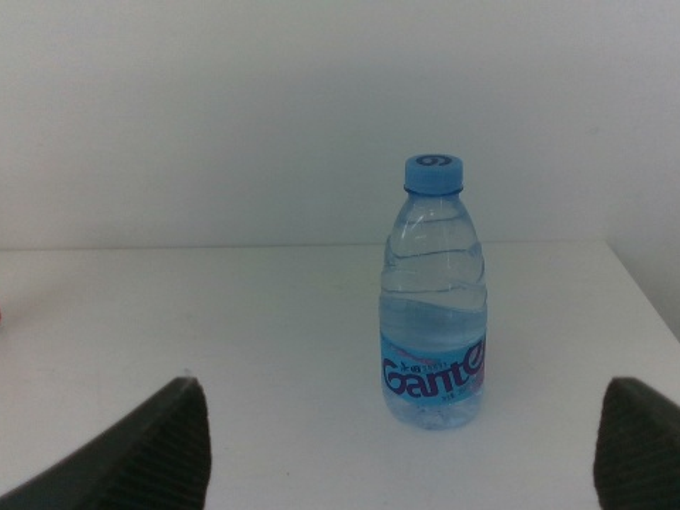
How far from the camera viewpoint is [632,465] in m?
0.10

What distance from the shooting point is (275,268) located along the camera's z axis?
0.62m

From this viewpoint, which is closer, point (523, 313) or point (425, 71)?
point (523, 313)

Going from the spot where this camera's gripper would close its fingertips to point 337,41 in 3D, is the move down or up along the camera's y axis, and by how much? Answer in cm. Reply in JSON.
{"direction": "up", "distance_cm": 22.4}

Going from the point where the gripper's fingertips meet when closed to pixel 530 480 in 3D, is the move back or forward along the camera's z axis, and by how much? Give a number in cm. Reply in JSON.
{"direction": "forward", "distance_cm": 23.1}

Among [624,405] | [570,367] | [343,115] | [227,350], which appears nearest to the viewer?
[624,405]

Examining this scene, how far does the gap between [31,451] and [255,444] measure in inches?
5.23

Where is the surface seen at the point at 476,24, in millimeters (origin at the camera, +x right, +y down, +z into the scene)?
(121, -203, 564)

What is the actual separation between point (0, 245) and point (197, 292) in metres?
0.26

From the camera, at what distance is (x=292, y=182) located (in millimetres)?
636

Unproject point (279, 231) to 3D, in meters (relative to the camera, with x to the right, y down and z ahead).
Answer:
(-0.062, -0.024, 0.660)

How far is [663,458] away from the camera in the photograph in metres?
0.09

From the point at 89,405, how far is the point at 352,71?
35.7cm

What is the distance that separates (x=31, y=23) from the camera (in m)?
0.58

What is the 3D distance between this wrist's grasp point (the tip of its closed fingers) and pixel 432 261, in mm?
238

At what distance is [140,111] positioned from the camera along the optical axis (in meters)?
0.61

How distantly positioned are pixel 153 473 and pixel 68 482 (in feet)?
0.05

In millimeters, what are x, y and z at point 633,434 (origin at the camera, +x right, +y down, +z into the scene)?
(47, 29, 102)

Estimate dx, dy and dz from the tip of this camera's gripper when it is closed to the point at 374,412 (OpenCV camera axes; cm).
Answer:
(1.1, 6.9, 29.2)

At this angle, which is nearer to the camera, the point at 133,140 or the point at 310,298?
the point at 310,298

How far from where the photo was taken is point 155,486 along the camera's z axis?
0.09 metres

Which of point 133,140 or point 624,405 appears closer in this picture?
point 624,405

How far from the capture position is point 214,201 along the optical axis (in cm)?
64.9

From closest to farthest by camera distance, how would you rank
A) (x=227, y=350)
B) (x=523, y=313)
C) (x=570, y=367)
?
(x=570, y=367) < (x=227, y=350) < (x=523, y=313)

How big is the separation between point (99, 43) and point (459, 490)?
490 millimetres

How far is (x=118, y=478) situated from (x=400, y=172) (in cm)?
56.1

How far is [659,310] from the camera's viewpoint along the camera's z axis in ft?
2.22
